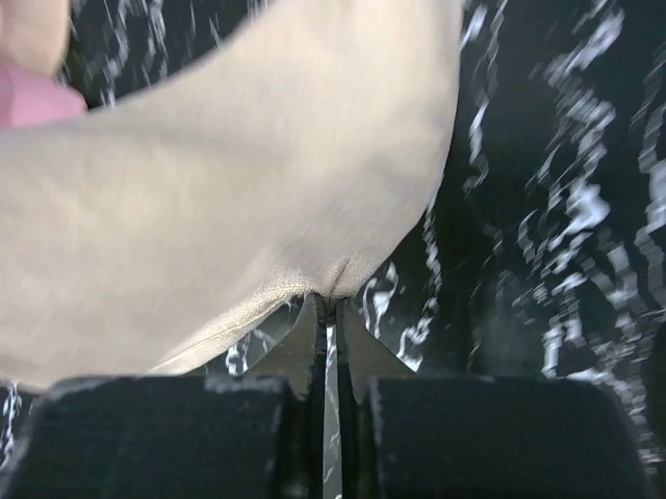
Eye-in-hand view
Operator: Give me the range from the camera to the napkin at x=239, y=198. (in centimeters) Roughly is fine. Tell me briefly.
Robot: The napkin at x=239, y=198 sits 36 cm from the camera.
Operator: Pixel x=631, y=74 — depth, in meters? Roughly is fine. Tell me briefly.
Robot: In camera coordinates, pixel x=631, y=74 has a depth of 0.33 m.
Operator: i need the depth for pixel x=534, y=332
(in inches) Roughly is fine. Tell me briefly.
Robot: The camera is separated from pixel x=534, y=332 by 13 in.
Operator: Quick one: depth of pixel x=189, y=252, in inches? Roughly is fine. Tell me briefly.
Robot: From the lens, pixel x=189, y=252 is about 13 in away.
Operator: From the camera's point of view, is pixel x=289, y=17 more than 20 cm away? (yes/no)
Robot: Yes.
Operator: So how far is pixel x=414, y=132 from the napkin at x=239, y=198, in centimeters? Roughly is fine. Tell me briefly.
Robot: Measured in 3D, the distance from pixel x=414, y=132 to the napkin at x=239, y=198 is 17 cm.
